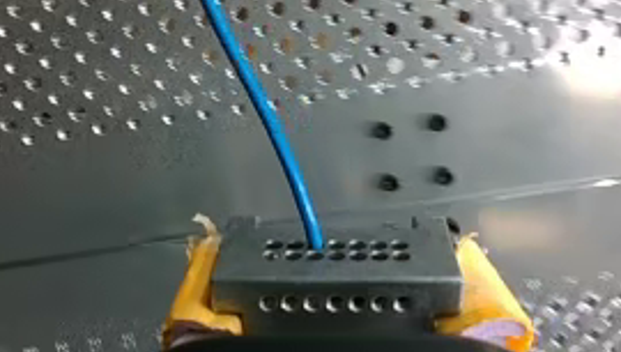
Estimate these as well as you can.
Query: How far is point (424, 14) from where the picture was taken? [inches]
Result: About 14.7 in.
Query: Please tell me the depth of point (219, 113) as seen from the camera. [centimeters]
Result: About 38.7 cm.
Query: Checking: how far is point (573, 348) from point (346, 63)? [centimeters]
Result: About 21.3 cm.
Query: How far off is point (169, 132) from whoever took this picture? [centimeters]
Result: About 39.0 cm.
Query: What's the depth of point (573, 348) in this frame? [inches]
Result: About 15.9 in.
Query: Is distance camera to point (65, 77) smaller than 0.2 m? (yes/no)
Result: No.
